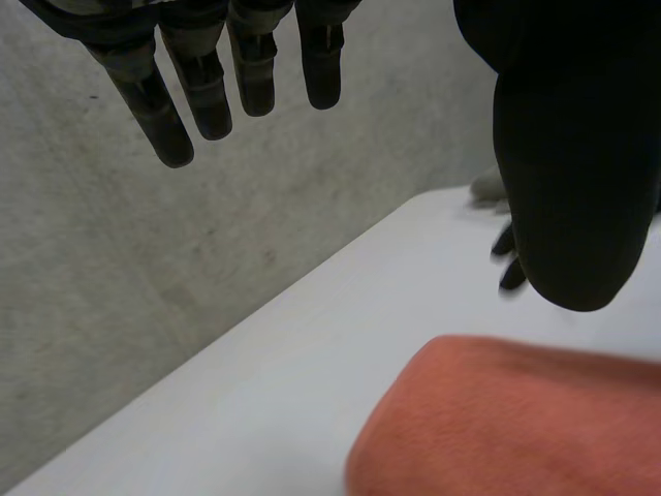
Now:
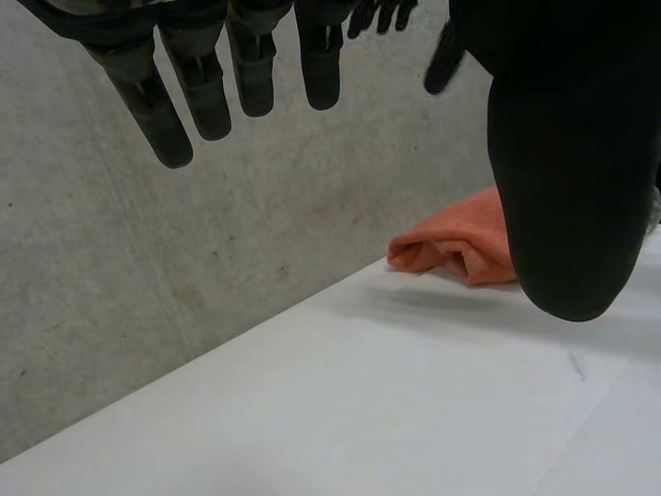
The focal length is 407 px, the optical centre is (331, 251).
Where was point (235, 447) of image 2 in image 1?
[241, 439]
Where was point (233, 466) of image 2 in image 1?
[241, 457]
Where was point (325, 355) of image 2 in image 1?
[320, 336]
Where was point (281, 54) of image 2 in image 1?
hidden
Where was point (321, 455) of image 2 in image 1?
[325, 434]
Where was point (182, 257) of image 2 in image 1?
[164, 258]
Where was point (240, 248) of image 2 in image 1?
[222, 240]
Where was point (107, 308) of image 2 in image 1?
[97, 319]
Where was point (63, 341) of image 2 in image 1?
[57, 358]
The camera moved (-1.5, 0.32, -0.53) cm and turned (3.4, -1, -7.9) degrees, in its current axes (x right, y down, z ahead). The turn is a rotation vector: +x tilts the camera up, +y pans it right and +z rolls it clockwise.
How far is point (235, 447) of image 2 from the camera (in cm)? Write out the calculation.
Match in image 1: (241, 439)
Lens distortion: small
Without the rotation = (241, 439) rotated by (-3.4, 1, 7.9) degrees = (219, 454)
Parallax in x = 219 - 235 = -16 px
Pixels from centre = 219 - 331 = -112 px
Depth = (focal length * move right - pixels from centre * move ahead) / parallax = (407 * (-1.5) - (-112) * (-0.53)) / (-16) = (-610.5 - 59.36) / (-16) = -669.86 / (-16) = 41.9 cm
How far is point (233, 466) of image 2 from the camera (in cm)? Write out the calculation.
Match in image 1: (241, 457)
Lens distortion: small
Without the rotation = (241, 457) rotated by (-3.4, 1, 7.9) degrees = (216, 473)
Parallax in x = 216 - 233 = -17 px
Pixels from centre = 216 - 331 = -115 px
Depth = (focal length * move right - pixels from centre * move ahead) / parallax = (407 * (-1.5) - (-115) * (-0.53)) / (-17) = (-610.5 - 60.95) / (-17) = -671.45 / (-17) = 39.5 cm
